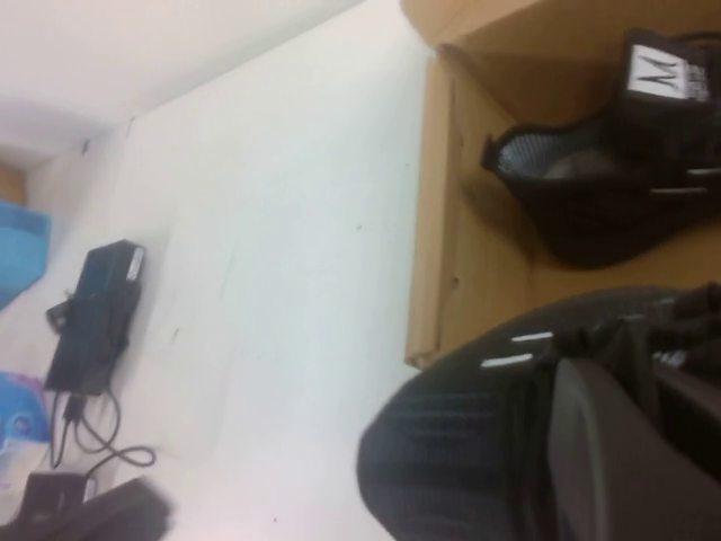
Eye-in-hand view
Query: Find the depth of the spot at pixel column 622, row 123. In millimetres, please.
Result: 367 millimetres, roughly.
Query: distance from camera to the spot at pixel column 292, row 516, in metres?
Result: The camera is 0.57 metres from the spot at pixel column 292, row 516.
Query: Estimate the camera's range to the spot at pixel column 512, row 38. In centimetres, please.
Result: It's about 43 centimetres away.
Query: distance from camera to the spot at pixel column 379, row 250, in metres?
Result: That's 0.60 metres.
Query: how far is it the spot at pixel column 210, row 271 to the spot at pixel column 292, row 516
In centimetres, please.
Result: Around 32 centimetres.
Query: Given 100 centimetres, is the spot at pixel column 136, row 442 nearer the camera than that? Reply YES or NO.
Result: YES
